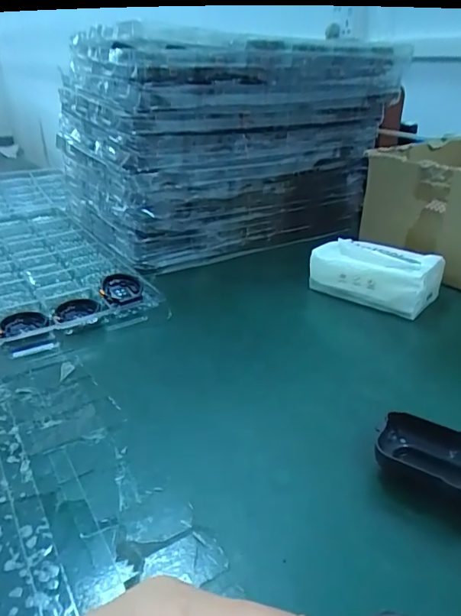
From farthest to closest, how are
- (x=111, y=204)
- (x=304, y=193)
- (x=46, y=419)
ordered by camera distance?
(x=304, y=193)
(x=111, y=204)
(x=46, y=419)

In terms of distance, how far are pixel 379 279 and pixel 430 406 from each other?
0.185 metres

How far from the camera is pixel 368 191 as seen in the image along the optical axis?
699 mm

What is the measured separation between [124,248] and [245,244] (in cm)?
18.5

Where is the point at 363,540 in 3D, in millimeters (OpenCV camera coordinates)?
(84, 147, 293)

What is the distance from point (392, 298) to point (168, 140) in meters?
0.344

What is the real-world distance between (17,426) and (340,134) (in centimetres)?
62.3

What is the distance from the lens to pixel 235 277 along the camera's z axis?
64.0cm

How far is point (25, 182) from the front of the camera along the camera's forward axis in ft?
3.462

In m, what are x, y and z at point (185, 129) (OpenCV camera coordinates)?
(-0.058, -0.233, 0.604)

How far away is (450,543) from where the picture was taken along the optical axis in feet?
0.941

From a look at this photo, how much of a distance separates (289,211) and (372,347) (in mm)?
327

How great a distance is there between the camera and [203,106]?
0.584 m

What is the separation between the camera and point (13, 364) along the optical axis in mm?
449

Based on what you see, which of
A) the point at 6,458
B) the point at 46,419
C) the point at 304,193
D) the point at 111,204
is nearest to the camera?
the point at 6,458

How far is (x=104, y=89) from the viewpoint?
2.094 ft

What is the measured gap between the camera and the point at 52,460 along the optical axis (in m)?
0.340

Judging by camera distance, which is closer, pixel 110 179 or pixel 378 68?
pixel 110 179

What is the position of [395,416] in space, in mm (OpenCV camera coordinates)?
(124, 82, 349)

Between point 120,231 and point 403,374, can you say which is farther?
point 120,231

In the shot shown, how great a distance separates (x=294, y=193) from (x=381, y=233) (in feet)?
0.480

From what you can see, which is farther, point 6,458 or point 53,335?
point 53,335

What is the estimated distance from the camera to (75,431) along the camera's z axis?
14.40 inches
